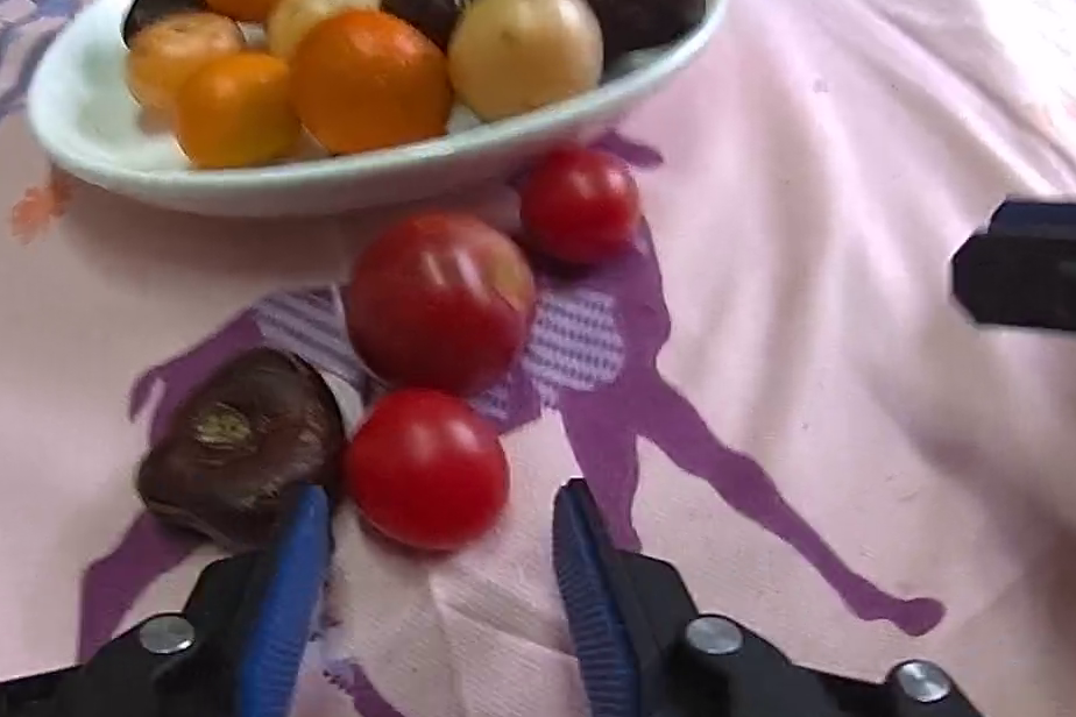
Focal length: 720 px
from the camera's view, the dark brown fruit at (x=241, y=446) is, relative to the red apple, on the left.
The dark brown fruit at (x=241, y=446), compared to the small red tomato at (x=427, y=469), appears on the left side in the image.
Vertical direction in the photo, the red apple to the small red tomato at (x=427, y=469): down.
